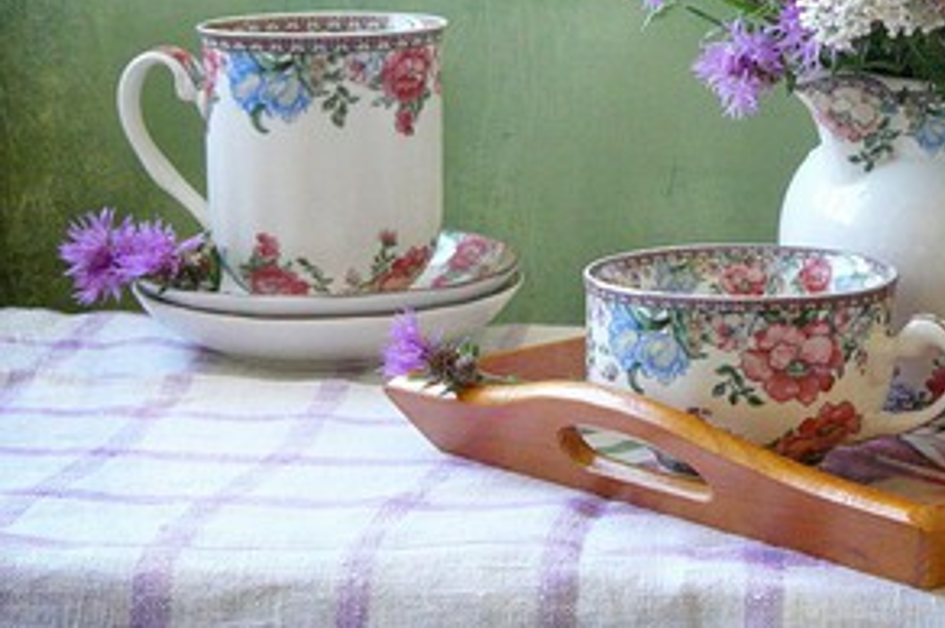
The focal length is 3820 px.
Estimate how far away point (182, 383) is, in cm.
146.6
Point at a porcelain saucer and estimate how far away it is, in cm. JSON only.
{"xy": [322, 328], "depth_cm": 147.1}
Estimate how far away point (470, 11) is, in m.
1.799
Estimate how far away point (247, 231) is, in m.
1.479
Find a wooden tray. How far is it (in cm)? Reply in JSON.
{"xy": [891, 522], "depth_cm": 119.7}
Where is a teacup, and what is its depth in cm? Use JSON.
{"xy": [765, 341], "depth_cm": 125.7}
